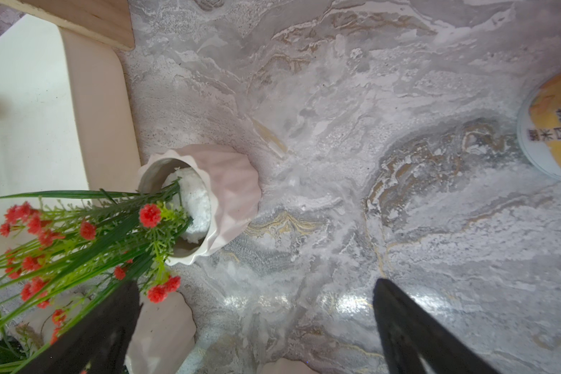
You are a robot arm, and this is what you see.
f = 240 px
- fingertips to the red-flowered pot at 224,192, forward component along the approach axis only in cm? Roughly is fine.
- 9cm.
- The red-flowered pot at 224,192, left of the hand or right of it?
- Left.
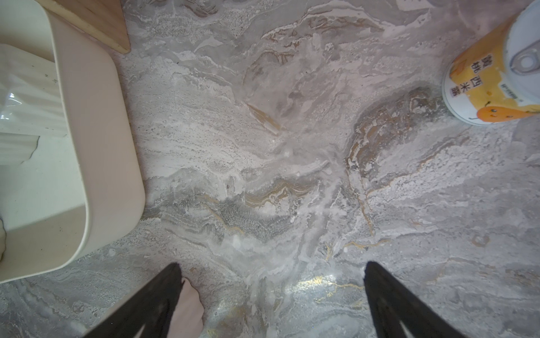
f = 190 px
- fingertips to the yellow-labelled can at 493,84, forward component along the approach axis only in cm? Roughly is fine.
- 9cm.
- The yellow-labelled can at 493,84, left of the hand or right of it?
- Right.
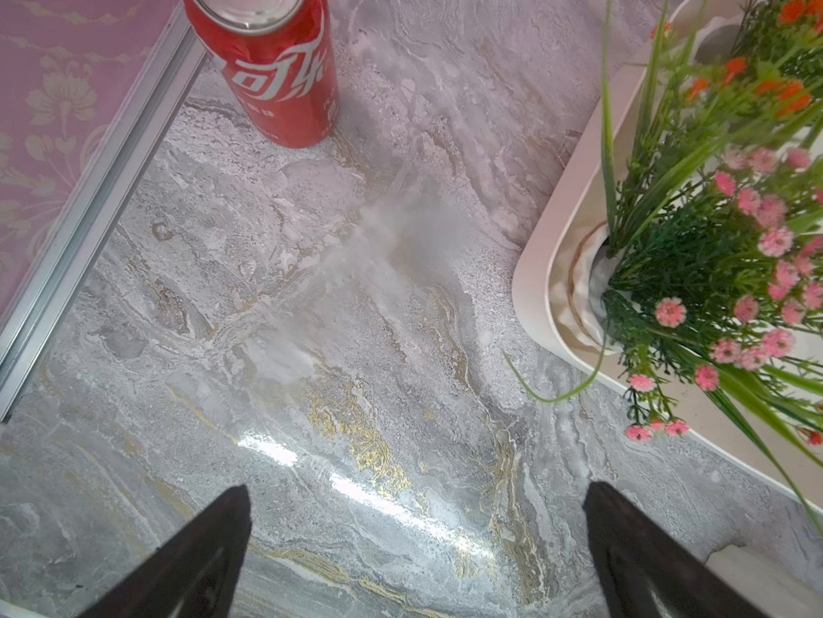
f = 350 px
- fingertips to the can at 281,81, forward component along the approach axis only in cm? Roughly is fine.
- 14cm.
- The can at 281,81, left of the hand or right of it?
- Left.
